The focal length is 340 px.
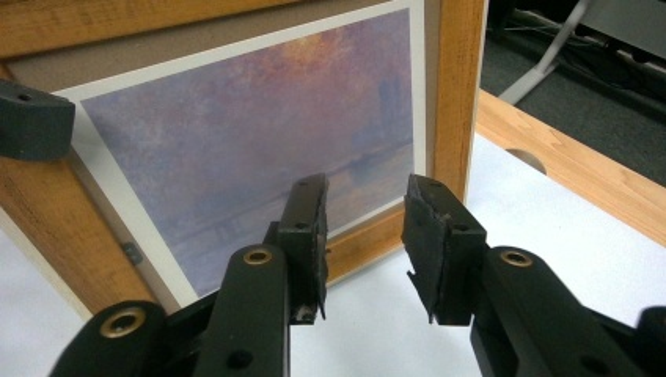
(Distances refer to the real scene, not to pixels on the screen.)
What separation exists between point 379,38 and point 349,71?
0.071 ft

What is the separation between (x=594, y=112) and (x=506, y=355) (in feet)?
5.538

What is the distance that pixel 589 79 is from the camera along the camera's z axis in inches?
59.01

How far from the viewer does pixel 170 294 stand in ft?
0.571

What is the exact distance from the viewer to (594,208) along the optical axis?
301mm

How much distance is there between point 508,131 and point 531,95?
123.7cm

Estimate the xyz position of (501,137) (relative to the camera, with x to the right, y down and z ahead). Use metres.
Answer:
(0.186, -0.056, 0.374)

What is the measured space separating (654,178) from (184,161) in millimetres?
1567

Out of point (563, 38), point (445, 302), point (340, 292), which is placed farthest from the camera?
point (563, 38)

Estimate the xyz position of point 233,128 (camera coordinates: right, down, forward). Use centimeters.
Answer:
(-4.3, -2.6, 14.9)

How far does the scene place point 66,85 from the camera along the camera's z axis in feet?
0.311

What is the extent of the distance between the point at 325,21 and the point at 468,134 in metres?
0.123

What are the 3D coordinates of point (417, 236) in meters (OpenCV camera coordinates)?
(0.023, 0.013, 0.094)

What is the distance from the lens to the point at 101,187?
122 millimetres

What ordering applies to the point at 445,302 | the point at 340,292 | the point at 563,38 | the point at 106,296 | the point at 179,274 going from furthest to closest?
1. the point at 563,38
2. the point at 340,292
3. the point at 179,274
4. the point at 106,296
5. the point at 445,302

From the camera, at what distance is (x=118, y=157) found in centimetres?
12.0

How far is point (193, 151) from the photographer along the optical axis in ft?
0.466

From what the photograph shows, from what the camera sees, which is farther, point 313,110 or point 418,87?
point 418,87

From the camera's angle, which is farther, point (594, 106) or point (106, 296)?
point (594, 106)

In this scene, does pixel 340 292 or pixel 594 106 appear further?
pixel 594 106

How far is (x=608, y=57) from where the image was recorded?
153.5cm

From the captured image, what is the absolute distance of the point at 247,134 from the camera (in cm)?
15.7

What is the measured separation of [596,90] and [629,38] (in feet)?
0.952
